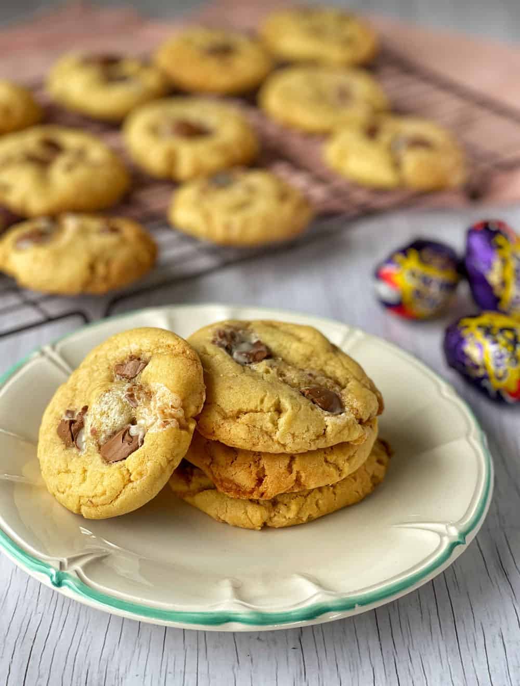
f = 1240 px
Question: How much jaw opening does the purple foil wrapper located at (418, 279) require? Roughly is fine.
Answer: 3 centimeters.

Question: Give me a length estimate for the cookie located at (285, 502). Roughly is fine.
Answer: 7 centimeters.

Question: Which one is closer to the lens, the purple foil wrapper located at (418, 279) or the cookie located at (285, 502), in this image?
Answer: The cookie.

